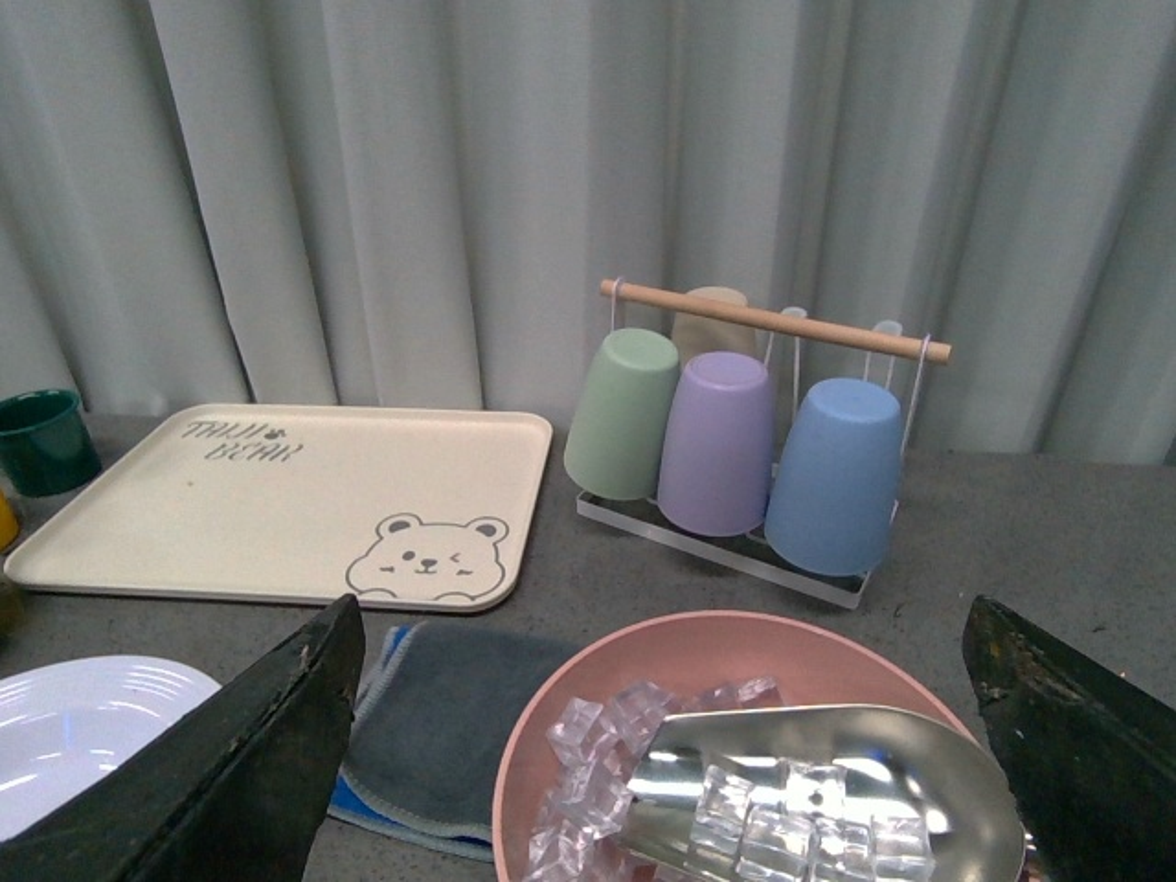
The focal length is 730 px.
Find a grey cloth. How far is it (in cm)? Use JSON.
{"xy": [447, 689], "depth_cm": 42.5}
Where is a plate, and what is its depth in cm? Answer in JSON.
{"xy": [276, 504], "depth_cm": 61.2}
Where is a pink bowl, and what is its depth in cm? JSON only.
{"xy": [688, 651], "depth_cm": 36.0}
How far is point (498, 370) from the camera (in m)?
0.706
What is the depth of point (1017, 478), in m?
0.645
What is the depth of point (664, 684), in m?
0.358
